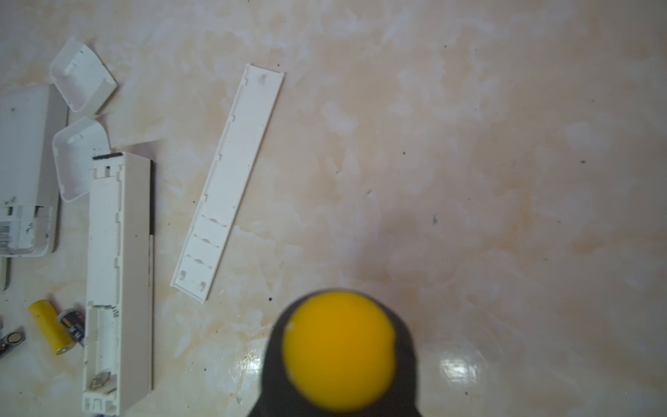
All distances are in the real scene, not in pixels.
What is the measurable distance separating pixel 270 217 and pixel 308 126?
6.0 cm

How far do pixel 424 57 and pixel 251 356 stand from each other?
200 mm

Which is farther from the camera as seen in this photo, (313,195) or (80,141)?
(80,141)

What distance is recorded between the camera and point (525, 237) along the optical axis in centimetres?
12.0

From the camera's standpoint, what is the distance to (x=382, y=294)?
0.434 ft

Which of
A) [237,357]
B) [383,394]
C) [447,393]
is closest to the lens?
[383,394]

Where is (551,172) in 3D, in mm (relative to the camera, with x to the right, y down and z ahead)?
(113, -18, 120)

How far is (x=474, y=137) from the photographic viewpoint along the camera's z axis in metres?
0.129

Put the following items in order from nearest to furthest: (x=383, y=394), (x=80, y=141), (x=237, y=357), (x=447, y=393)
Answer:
1. (x=383, y=394)
2. (x=447, y=393)
3. (x=237, y=357)
4. (x=80, y=141)

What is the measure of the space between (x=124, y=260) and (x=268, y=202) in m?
0.094

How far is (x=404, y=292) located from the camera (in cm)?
13.0

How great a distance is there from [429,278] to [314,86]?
13.0 centimetres

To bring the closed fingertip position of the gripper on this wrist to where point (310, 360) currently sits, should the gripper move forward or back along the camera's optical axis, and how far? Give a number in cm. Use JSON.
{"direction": "back", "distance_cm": 3.1}

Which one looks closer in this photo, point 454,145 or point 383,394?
point 383,394

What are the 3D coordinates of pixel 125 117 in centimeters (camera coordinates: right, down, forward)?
(-16.1, -6.7, 18.3)

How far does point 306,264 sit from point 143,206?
0.119 metres

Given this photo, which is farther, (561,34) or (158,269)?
(158,269)

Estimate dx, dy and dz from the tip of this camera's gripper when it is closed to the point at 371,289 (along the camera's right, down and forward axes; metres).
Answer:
(0.024, -0.008, 0.040)

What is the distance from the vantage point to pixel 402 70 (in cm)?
14.0

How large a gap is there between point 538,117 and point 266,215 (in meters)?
0.161

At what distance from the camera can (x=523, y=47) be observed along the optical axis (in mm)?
127

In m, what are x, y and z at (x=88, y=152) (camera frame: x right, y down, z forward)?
(-0.192, -0.043, 0.184)

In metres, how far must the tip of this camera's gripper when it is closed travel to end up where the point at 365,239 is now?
0.058

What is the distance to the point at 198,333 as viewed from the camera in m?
0.153

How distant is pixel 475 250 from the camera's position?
0.408 ft

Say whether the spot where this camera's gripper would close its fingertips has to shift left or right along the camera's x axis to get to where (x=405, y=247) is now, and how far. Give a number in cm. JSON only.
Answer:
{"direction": "right", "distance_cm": 4.3}

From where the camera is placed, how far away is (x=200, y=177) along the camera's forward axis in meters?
0.164
